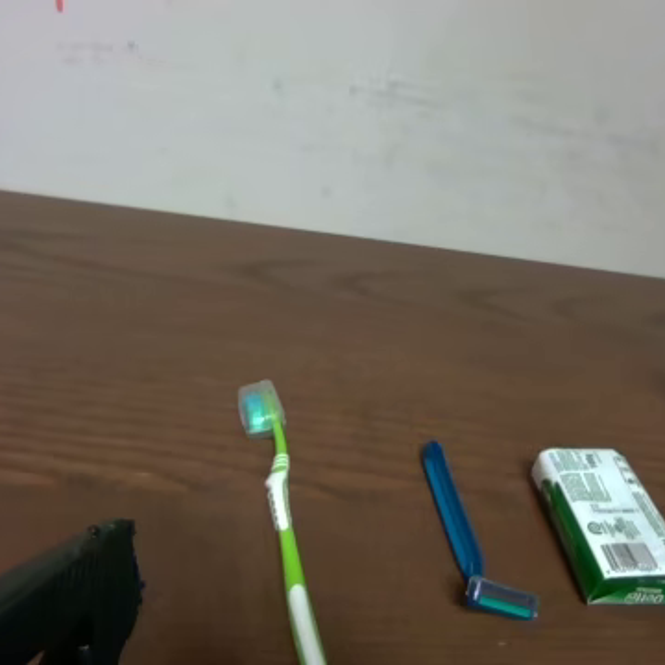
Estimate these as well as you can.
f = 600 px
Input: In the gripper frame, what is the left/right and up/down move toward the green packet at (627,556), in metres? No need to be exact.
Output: 0.10 m to the right / 0.15 m down.
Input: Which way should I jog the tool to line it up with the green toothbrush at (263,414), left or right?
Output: Left.
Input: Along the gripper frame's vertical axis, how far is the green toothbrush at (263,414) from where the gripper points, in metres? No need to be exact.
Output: 0.12 m down.
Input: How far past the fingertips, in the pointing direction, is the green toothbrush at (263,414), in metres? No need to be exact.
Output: Around 0.22 m.
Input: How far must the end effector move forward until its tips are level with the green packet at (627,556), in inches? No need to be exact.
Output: Around 6 in.
